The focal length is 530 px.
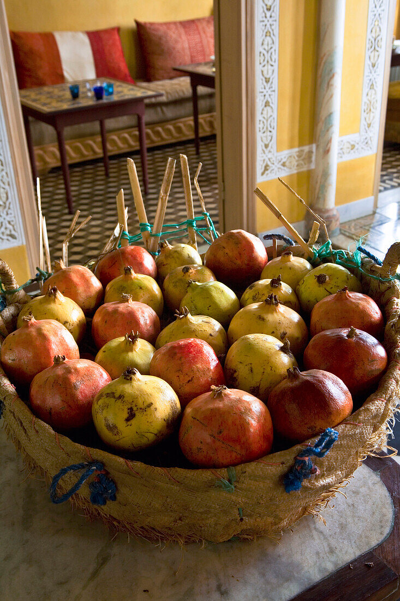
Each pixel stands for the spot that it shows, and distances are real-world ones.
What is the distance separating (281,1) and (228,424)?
260 cm

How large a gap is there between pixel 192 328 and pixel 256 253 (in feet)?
1.08

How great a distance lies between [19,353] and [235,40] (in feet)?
7.56

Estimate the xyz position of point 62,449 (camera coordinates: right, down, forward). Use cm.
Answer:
(-17, 19, 67)

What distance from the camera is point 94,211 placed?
154 inches

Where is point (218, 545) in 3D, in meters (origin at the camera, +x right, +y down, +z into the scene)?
(0.02, 0.33, 0.70)

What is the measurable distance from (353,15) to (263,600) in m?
3.09

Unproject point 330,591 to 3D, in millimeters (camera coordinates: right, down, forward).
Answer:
(154, 342, 621)

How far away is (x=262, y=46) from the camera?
8.73 feet

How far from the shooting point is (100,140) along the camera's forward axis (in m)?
4.93

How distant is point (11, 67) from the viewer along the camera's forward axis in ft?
7.20

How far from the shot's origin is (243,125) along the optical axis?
2.80m

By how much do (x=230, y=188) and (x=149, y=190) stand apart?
1409 mm

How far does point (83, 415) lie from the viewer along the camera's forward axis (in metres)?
0.73

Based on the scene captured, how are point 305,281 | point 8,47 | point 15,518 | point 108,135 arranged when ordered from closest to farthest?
point 15,518 → point 305,281 → point 8,47 → point 108,135

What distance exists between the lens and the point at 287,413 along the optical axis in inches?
26.8

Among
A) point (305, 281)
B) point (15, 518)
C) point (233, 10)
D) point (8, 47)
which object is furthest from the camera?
point (233, 10)

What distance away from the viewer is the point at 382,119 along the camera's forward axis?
3.37 meters

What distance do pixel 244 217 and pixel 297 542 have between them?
8.12 ft

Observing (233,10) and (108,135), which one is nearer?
(233,10)

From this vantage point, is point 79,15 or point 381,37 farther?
point 79,15

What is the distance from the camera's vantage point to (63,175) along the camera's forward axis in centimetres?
378

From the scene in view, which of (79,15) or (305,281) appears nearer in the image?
(305,281)
